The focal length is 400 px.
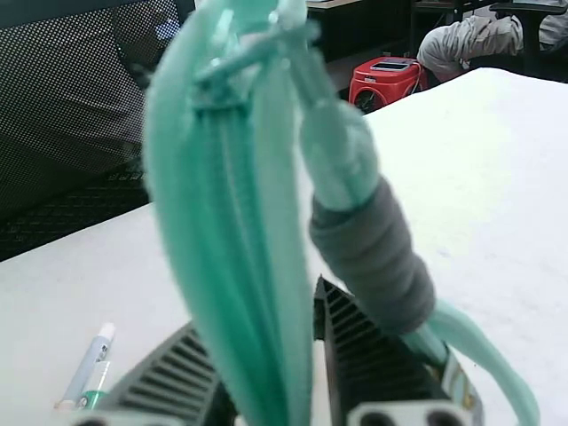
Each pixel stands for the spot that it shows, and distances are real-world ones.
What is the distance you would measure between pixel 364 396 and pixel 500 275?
0.25 m

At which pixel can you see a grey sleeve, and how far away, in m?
[373,257], 0.083 m

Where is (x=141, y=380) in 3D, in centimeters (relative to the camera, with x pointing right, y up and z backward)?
(-3.2, -3.7, -9.0)

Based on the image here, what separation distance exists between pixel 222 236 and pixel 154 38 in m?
0.63

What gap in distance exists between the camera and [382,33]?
253.0 cm

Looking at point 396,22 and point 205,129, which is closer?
point 205,129

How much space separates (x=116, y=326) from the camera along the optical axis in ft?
0.99

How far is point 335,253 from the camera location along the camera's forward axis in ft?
0.28

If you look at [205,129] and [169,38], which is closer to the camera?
[205,129]

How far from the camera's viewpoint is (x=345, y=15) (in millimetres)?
2386

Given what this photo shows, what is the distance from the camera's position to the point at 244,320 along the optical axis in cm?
8.3

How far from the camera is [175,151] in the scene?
2.91 inches

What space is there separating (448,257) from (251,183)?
26.9 centimetres

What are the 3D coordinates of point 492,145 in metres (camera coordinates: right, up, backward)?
(0.231, 0.076, -0.448)

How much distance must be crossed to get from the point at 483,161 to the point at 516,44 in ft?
5.07

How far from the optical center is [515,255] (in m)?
0.30

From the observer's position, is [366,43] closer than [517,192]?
No

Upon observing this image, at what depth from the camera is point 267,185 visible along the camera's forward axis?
81mm

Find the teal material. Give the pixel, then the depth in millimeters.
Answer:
(232, 267), 80 millimeters
